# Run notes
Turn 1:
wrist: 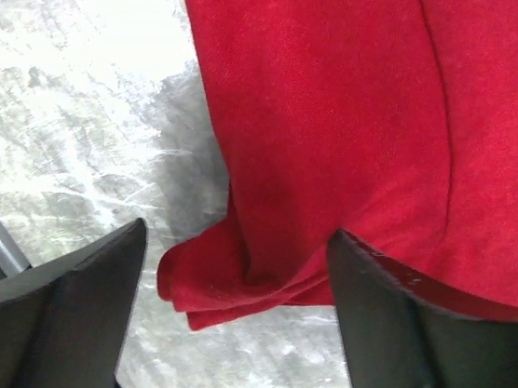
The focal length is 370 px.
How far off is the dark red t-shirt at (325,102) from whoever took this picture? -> 14.7 centimetres
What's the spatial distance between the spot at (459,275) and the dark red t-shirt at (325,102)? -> 11.2 centimetres
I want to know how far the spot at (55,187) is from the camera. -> 16.8 centimetres
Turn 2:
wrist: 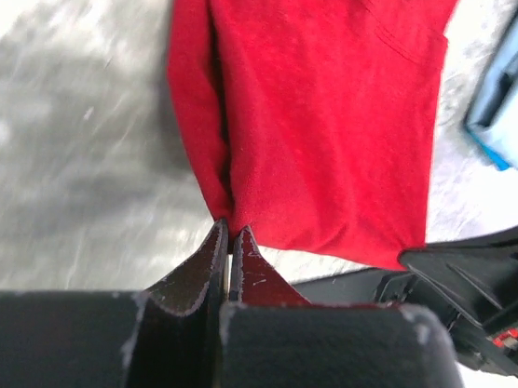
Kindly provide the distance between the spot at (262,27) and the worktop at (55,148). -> 12.3 centimetres
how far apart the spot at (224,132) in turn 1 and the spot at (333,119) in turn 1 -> 4.5 centimetres
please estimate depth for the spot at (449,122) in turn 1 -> 15.3 centimetres
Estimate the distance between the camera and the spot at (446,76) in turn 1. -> 14.9 centimetres
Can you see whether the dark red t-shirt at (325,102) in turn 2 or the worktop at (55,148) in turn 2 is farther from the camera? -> the dark red t-shirt
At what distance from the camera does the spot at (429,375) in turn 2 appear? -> 3.0 centimetres
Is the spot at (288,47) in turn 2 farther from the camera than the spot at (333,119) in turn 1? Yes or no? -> yes
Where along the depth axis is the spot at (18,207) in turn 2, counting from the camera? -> 15.5 centimetres
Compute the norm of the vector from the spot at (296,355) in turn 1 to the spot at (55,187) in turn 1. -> 15.7 centimetres
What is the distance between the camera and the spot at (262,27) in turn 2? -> 19.8 centimetres
